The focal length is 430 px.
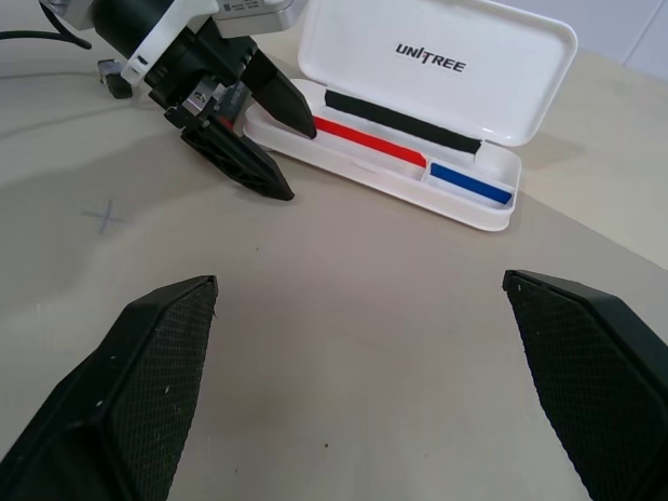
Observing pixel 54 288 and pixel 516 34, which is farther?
pixel 516 34

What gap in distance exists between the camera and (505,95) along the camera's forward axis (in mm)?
314

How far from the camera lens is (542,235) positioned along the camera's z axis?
0.28 meters

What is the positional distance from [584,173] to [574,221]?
0.07 metres

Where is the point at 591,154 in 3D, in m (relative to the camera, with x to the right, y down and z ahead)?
(0.219, -0.081, 0.362)

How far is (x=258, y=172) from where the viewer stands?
26.3 centimetres

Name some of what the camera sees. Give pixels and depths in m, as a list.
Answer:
- pencil case (442, 123): 0.339 m

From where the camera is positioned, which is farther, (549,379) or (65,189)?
(65,189)

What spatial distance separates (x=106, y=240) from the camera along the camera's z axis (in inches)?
9.08

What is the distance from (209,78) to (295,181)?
0.08m

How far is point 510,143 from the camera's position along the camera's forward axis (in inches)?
13.02

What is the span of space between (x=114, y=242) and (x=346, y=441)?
0.526 ft

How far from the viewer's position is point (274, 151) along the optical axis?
0.31m

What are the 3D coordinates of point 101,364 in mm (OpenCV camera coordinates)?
(-34, 17, 62)

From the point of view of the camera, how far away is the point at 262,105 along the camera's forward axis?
0.996ft

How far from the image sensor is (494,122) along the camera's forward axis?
0.33 meters

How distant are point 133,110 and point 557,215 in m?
0.32

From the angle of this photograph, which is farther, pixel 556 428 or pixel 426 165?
pixel 426 165
